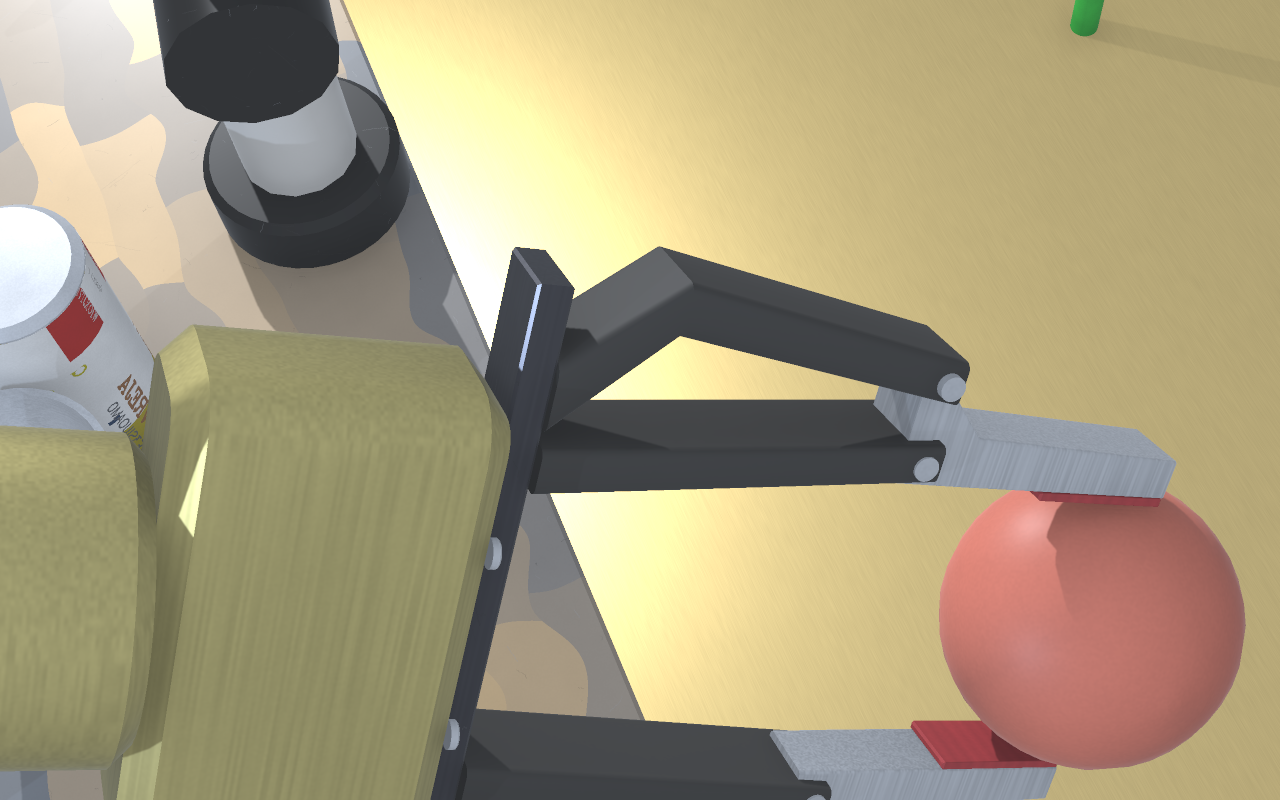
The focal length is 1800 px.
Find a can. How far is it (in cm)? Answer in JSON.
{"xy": [67, 323], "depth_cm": 71.1}
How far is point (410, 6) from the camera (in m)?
1.914
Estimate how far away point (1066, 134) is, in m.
1.777
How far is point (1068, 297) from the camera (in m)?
1.688
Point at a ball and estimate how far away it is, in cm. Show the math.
Location: (1091, 627)
Edges: (939, 628), (1244, 632)
Span in the image = sqrt((1244 - 939)^2 + (632 - 628)^2) = 305 px
True span ≈ 5.5 cm
Distance from the camera = focal length * true span / span in the image = 1800 * 5.5 / 305 = 32.5 cm
